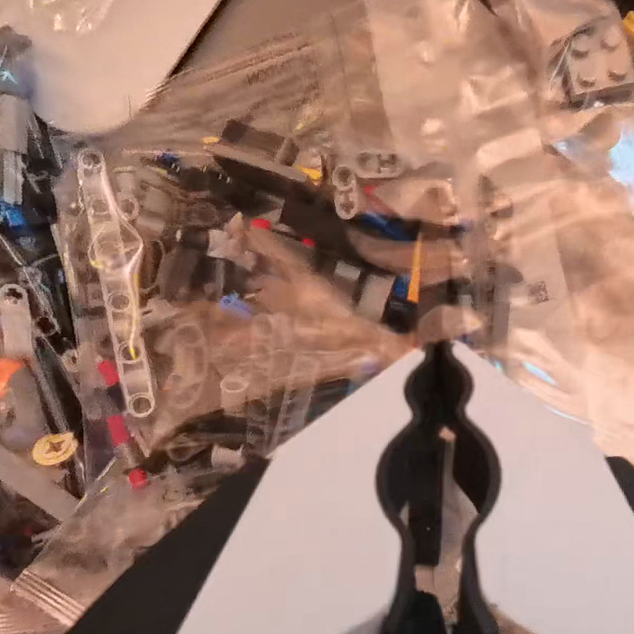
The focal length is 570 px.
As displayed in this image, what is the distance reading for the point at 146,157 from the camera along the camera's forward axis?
212 millimetres

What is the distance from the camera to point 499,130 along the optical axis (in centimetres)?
16.4

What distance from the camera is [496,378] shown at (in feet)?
0.363

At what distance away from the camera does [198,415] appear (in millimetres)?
177

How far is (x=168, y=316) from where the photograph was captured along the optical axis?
7.30 inches

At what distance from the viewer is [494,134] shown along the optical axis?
6.47 inches

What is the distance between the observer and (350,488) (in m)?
0.087
